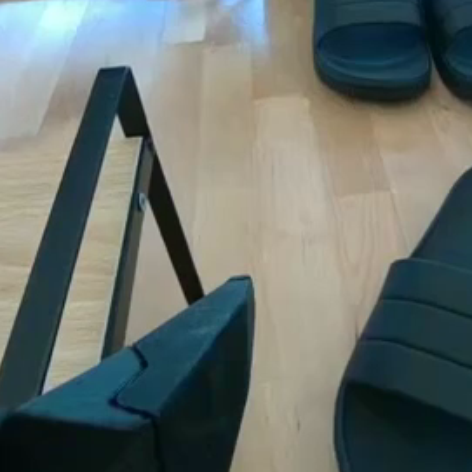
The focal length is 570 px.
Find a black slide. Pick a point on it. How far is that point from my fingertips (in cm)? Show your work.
Where the fingertips would meet: pixel (357, 303), depth: about 11.0 cm
Black slide: pixel (371, 37), depth: about 46.7 cm
Forward = object depth - fingertip depth = 46.7 - 11.0 = 35.7 cm
Right of the fingertips: about 4.6 cm
Down from the fingertips: about -15.8 cm
Straight-line distance = sqrt(forward^2 + right^2 + down^2) = sqrt(35.7^2 + 4.6^2 + (-15.8)^2) = 39.3 cm
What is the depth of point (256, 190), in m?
0.40
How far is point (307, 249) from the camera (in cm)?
35.9
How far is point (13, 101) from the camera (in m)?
0.50
